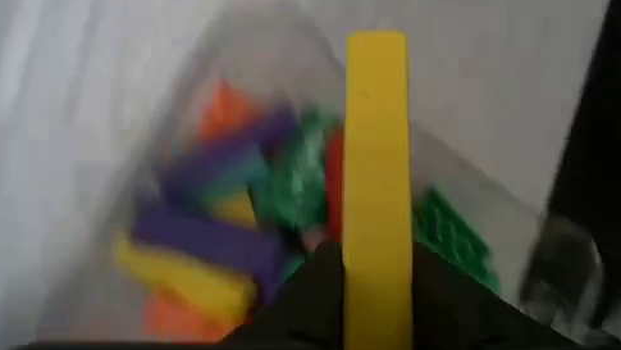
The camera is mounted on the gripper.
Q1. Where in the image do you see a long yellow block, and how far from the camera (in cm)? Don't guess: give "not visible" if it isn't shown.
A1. (x=375, y=192), 8.6 cm

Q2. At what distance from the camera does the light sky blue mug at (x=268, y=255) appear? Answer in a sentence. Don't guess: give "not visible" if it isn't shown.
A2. not visible

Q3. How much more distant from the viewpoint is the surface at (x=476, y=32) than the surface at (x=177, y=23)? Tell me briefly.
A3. by 8.1 cm

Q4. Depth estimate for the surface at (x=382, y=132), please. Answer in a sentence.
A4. It's 9.1 cm away.

